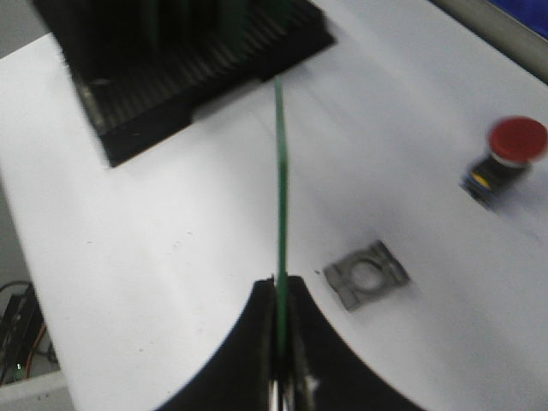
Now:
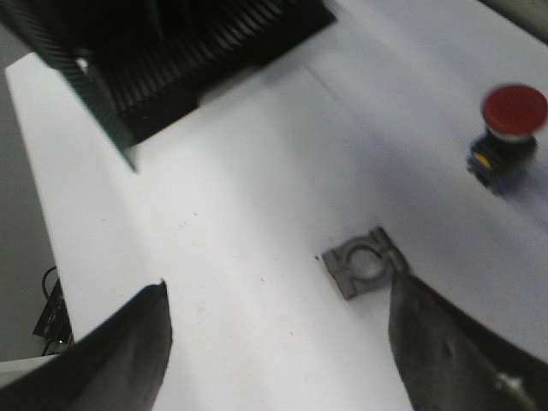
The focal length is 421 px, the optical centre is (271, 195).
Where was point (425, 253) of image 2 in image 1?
[426, 266]
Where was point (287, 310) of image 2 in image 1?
hidden
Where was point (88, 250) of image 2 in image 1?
[77, 275]
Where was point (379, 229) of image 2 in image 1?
[379, 243]
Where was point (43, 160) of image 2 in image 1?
[17, 178]
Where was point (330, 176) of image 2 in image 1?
[327, 192]
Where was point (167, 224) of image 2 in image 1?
[162, 245]
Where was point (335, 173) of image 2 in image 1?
[332, 189]
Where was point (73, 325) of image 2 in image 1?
[66, 356]
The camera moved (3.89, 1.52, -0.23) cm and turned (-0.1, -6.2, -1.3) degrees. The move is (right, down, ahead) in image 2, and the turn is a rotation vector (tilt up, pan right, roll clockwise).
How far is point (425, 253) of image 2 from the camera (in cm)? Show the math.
Same point in image 1: (426, 266)
Lens distortion: small
With the camera's turn undone = (426, 266) rotated by (0.1, 6.2, 1.3) degrees = (478, 273)
Shift in x = 478 - 425 = 53 px
Pixels from centre = 478 - 271 = 207 px
Depth = (focal length × move right - pixels from centre × move ahead) / shift = (421 × 3.89 - 207 × (-0.23)) / 53 = (1637.69 - (-47.61)) / 53 = 1685.3 / 53 = 31.8 cm
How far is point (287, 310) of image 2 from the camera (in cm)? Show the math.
Same point in image 1: hidden, so can't triangulate
Depth by eye ≈ 32.3 cm
